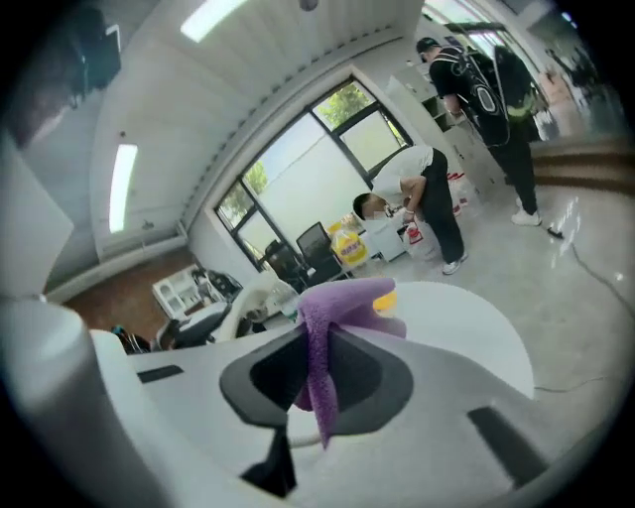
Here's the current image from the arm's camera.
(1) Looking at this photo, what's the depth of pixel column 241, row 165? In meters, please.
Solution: 2.31 metres
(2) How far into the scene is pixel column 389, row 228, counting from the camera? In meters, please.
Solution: 1.73 metres
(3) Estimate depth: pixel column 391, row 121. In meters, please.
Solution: 1.74 metres
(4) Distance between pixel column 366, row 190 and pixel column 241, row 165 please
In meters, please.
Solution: 2.24 metres
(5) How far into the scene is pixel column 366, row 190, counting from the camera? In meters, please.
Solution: 2.19 metres
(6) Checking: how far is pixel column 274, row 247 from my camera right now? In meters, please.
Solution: 2.40 metres
